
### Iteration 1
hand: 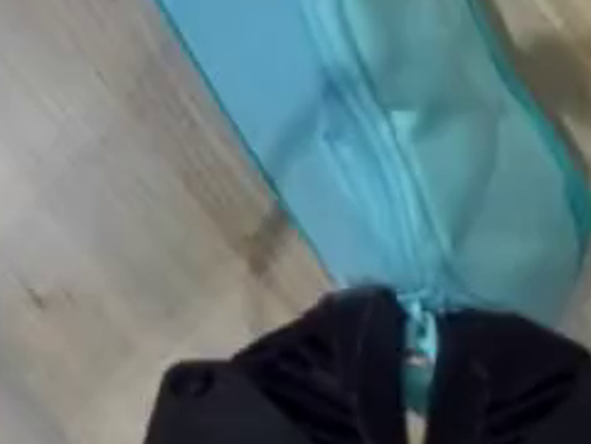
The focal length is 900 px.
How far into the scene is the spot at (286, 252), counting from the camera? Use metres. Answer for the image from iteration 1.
0.318


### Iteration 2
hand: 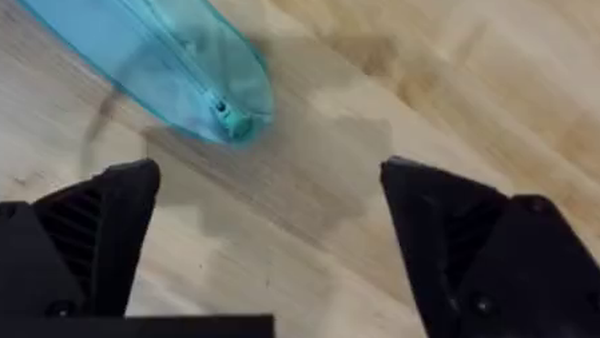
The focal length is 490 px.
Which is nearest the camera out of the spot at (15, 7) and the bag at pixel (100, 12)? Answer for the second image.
bag at pixel (100, 12)

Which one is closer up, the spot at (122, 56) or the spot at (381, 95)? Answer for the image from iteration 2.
spot at (122, 56)


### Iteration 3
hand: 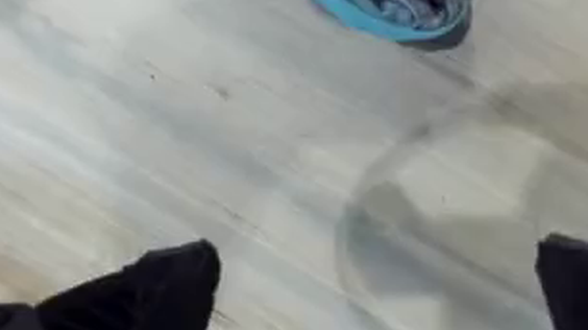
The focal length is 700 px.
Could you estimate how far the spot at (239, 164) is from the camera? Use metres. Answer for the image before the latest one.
0.374


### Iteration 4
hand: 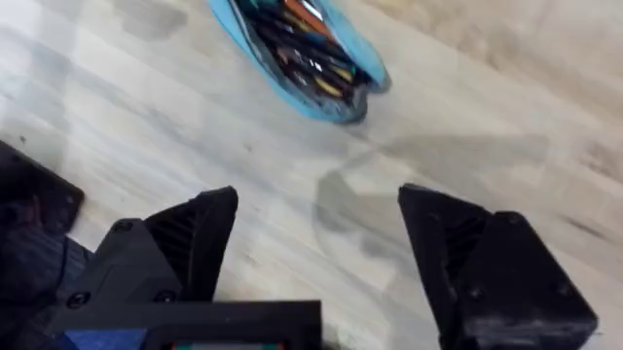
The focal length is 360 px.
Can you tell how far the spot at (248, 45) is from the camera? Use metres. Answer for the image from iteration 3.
0.426

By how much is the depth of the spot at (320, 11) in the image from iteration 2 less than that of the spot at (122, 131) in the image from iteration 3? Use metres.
0.093


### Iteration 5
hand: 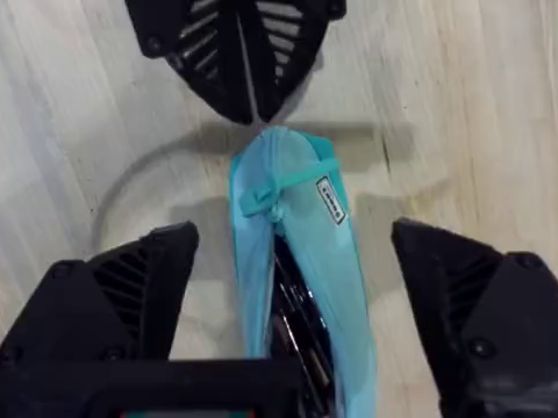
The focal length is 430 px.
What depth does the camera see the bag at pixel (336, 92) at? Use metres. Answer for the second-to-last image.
0.390


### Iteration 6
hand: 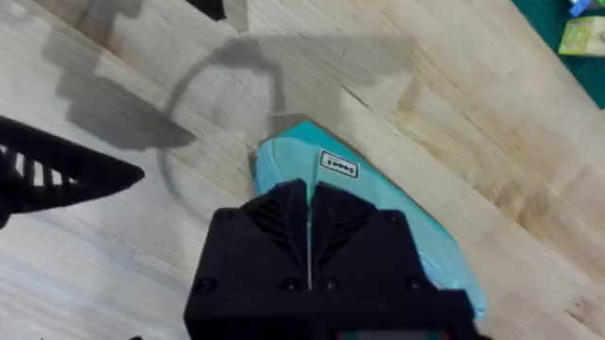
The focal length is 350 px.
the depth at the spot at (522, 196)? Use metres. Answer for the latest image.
0.352

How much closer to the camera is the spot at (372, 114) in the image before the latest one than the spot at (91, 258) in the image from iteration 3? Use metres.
0.151

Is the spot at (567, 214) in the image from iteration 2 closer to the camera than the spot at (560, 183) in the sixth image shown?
no

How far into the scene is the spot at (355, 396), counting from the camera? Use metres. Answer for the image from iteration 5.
0.264

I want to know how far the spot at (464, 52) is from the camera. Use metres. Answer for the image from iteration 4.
0.392

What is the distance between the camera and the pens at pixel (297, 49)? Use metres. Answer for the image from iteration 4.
0.388

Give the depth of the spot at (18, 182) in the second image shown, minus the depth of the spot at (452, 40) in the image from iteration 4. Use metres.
-0.052

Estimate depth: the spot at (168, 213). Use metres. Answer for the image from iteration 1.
0.327

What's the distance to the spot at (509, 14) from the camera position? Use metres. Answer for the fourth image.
0.380

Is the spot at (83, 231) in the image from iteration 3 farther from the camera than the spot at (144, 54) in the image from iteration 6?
yes

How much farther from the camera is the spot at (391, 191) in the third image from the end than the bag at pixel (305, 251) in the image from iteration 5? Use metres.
0.186

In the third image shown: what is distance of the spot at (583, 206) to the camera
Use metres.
0.388

